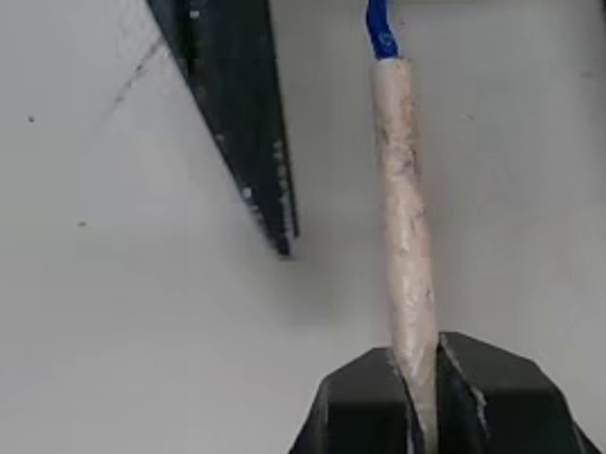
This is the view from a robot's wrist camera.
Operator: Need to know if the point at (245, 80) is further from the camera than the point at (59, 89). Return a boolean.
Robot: False
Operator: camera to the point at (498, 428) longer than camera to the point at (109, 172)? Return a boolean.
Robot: False
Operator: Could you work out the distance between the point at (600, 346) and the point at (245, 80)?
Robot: 59mm.
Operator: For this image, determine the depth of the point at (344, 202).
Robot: 127mm.
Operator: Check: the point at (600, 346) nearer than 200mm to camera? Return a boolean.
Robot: True
